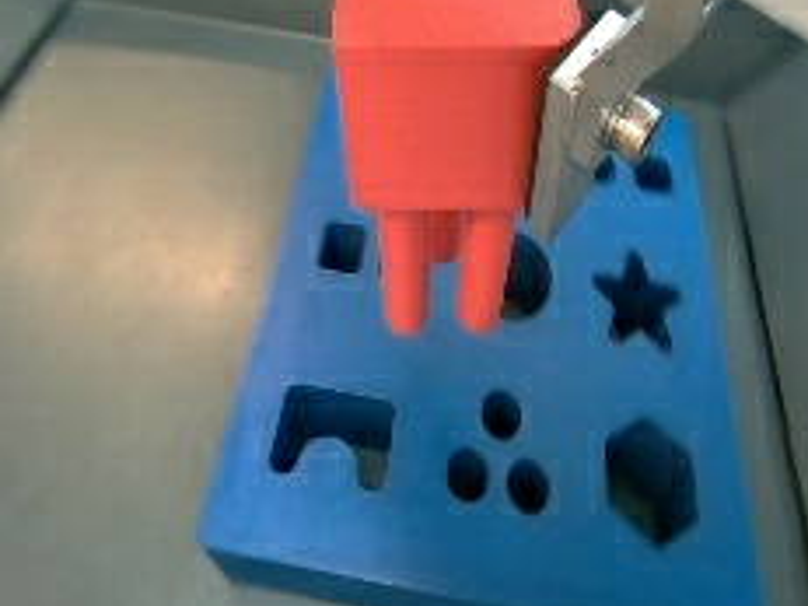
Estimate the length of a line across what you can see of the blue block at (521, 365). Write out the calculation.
True span ≈ 22.7 cm
Edge pixels: (263, 322), (729, 400)
Apparent span = √((729 - 263)² + (400 - 322)²) = 472 px
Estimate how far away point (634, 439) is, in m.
0.262
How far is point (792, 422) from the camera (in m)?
0.302
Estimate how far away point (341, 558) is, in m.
0.220
